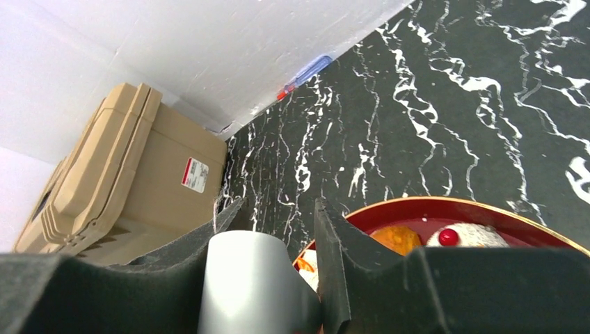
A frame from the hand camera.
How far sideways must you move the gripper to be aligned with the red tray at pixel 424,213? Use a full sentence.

The sideways correction needed to align the end effector with the red tray is 11.6 centimetres right.

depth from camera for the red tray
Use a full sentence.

The distance from the camera to the red tray is 25.0 centimetres.

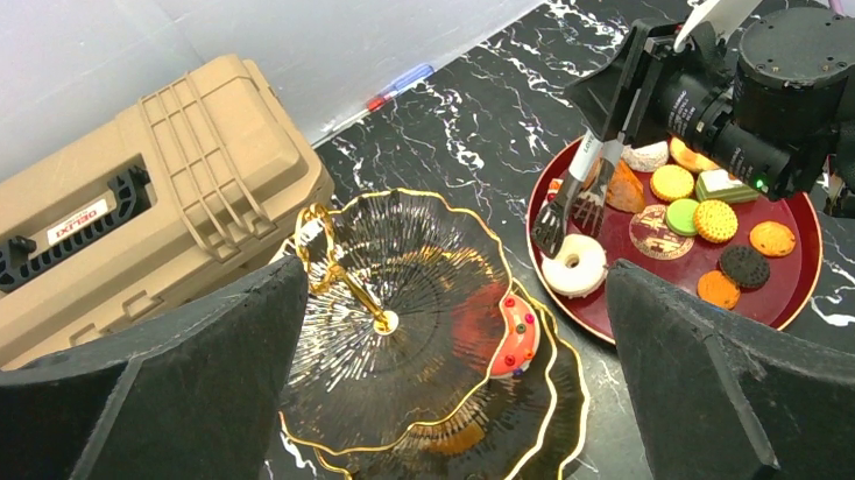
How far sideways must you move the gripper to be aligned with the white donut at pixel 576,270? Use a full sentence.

The sideways correction needed to align the end effector with the white donut at pixel 576,270 is 12.3 centimetres right.

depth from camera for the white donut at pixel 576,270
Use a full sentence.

The distance from the camera to the white donut at pixel 576,270 is 53.5 centimetres.

